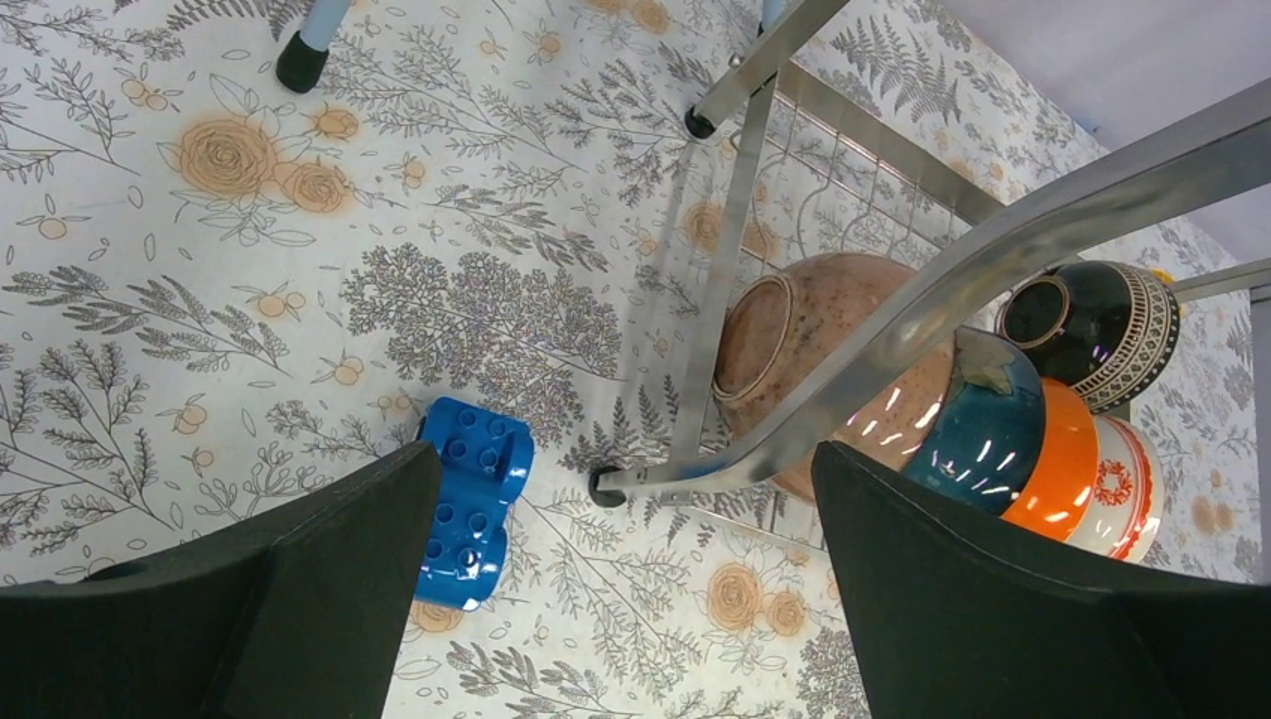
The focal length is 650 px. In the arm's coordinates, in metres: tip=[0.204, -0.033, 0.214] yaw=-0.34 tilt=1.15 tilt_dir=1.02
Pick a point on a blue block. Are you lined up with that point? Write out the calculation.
Blue block: at (483, 441)
Where the gripper would land if lowered vertically: (468, 481)
Gap right in the picture: about 0.008 m
Gap up in the picture: about 0.021 m
Picture right, in the arm's axes = (cos(yaw), sin(yaw)) = (cos(-0.34), sin(-0.34)) = (0.943, -0.333)
Picture up, in the arm's axes = (-sin(yaw), cos(yaw)) = (0.333, 0.943)
Move = gap right * picture right + gap up * picture up = 0.008 * (0.943, -0.333) + 0.021 * (0.333, 0.943) = (0.015, 0.017) m
New position = tip + move = (0.204, -0.033) + (0.015, 0.017) = (0.219, -0.016) m
Distance to move = sqrt(0.015^2 + 0.017^2) = 0.023 m
Lined up (within 0.02 m)? 0.023 >= 0.02, so no
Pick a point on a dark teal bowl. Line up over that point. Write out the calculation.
Dark teal bowl: at (973, 460)
Where the gripper would land if lowered vertically: (468, 481)
Gap right in the picture: about 0.210 m
Gap up in the picture: about 0.010 m
Picture right, in the arm's axes = (cos(yaw), sin(yaw)) = (cos(-0.34), sin(-0.34)) = (0.943, -0.333)
Picture up, in the arm's axes = (-sin(yaw), cos(yaw)) = (0.333, 0.943)
Move = gap right * picture right + gap up * picture up = 0.210 * (0.943, -0.333) + 0.010 * (0.333, 0.943) = (0.201, -0.061) m
New position = tip + move = (0.204, -0.033) + (0.201, -0.061) = (0.405, -0.094) m
Distance to move = sqrt(0.201^2 + (-0.061)^2) = 0.210 m
Lined up before the move (within 0.02 m)? 0.210 >= 0.02, so no
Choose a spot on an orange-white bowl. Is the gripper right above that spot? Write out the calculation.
Orange-white bowl: at (1048, 508)
Where the gripper would land if lowered vertically: (468, 481)
Gap right in the picture: about 0.275 m
Gap up in the picture: about -0.011 m
Picture right, in the arm's axes = (cos(yaw), sin(yaw)) = (cos(-0.34), sin(-0.34)) = (0.943, -0.333)
Picture up, in the arm's axes = (-sin(yaw), cos(yaw)) = (0.333, 0.943)
Move = gap right * picture right + gap up * picture up = 0.275 * (0.943, -0.333) + (-0.011) * (0.333, 0.943) = (0.256, -0.102) m
New position = tip + move = (0.204, -0.033) + (0.256, -0.102) = (0.460, -0.135) m
Distance to move = sqrt(0.256^2 + (-0.102)^2) = 0.276 m
Lined up (within 0.02 m)? 0.276 >= 0.02, so no
